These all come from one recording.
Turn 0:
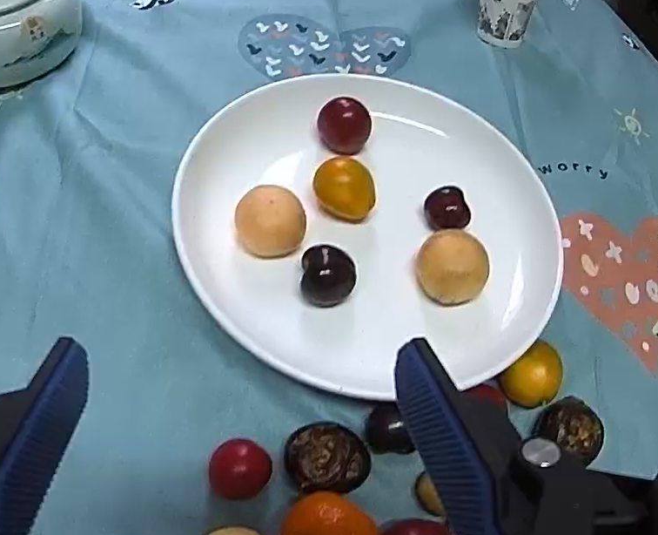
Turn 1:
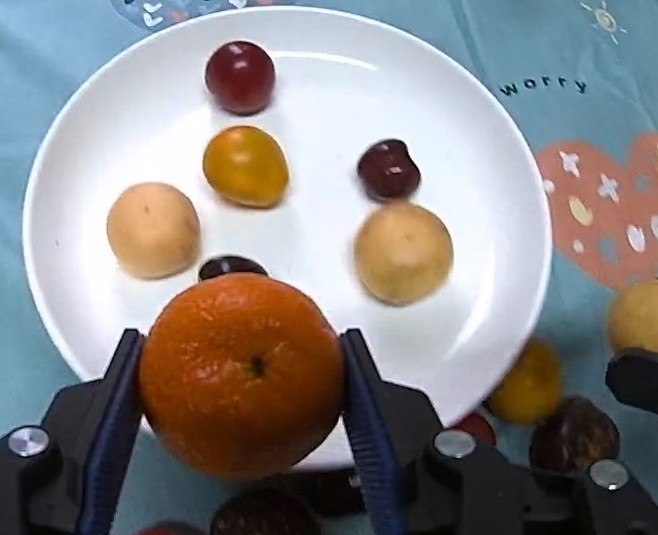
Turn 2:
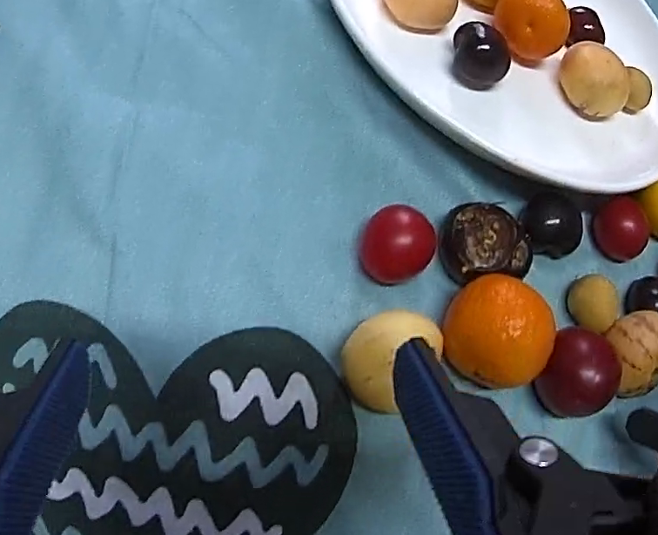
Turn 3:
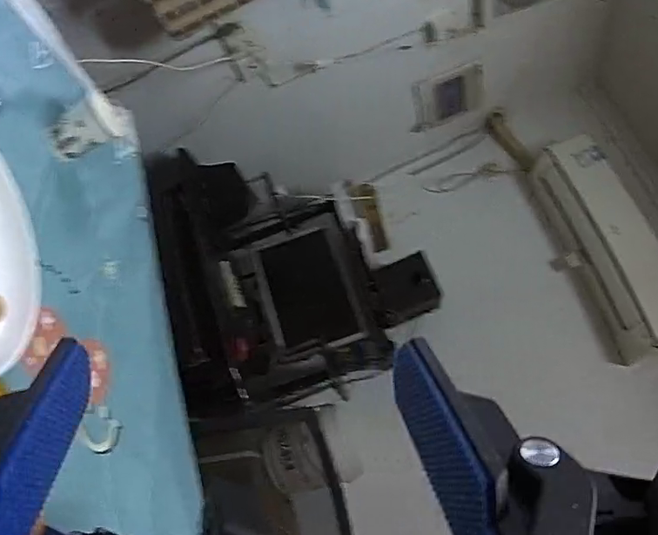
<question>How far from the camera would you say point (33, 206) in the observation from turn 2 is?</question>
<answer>Estimated at 19.4 cm.</answer>
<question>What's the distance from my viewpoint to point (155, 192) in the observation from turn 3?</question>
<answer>I'd estimate 152.4 cm.</answer>
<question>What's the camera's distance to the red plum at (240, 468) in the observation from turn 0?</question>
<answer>Approximately 23.9 cm.</answer>
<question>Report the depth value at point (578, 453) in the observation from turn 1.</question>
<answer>21.3 cm from the camera.</answer>
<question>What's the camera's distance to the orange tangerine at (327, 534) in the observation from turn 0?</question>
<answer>21.5 cm, roughly.</answer>
